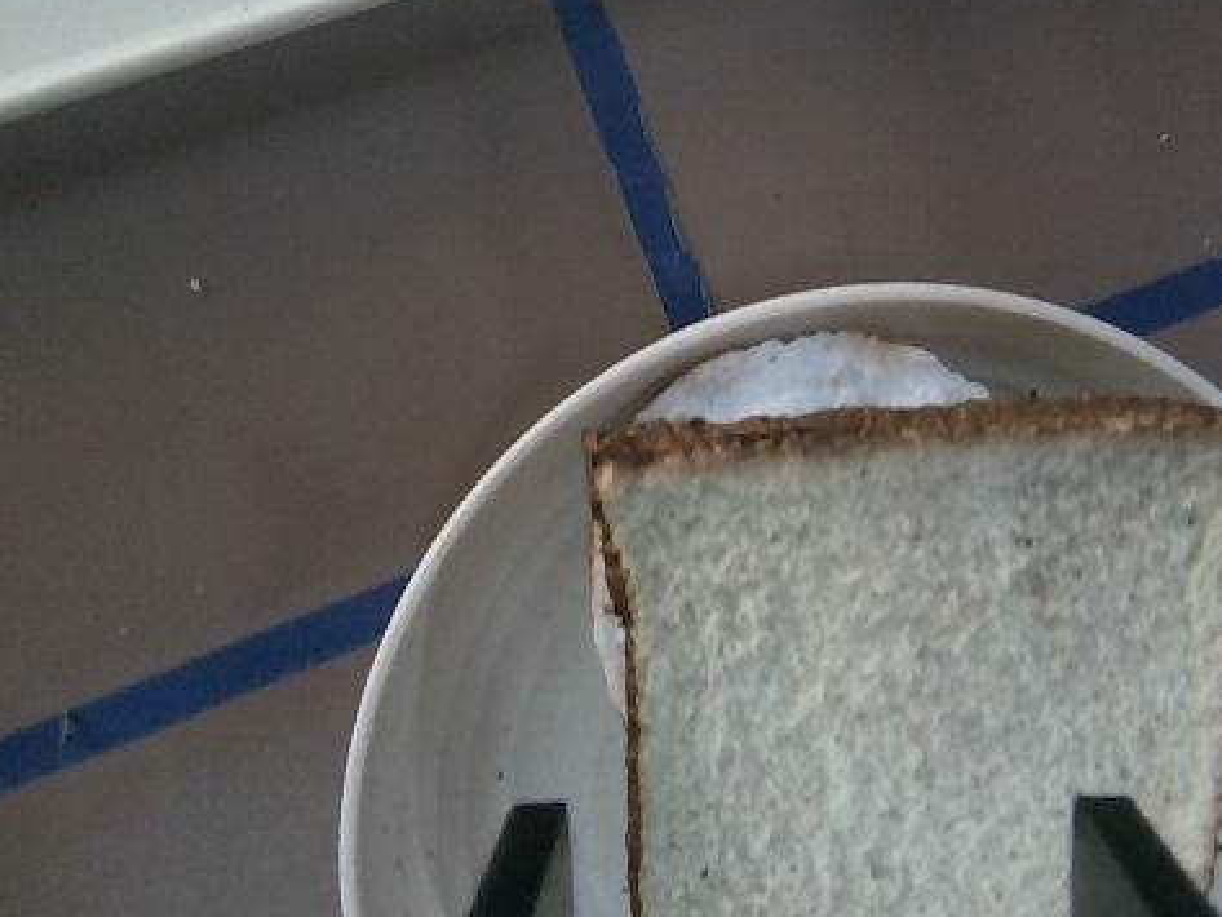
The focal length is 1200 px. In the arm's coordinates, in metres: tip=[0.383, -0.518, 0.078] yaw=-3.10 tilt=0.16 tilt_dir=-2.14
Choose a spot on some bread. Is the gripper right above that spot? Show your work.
Bread: pixel (931, 683)
Where the gripper would land: (783, 784)
Offset right in the image ~ 0.025 m
Offset up in the image ~ 0.016 m
Image right, in the arm's axes = (cos(yaw), sin(yaw)) = (cos(-3.10), sin(-3.10)) = (-0.999, -0.042)
Image up, in the arm's axes = (-sin(yaw), cos(yaw)) = (0.042, -0.999)
Move = offset right * image right + offset up * image up = 0.025 * (-0.999, -0.042) + 0.016 * (0.042, -0.999) = (-0.024, -0.017) m
Goal = tip + move = (0.383, -0.518) + (-0.024, -0.017) = (0.359, -0.535) m
Length of the move = sqrt((-0.024)**2 + (-0.017)**2) = 0.029 m
Lined up (within 0.02 m)? 0.029 >= 0.02, so no
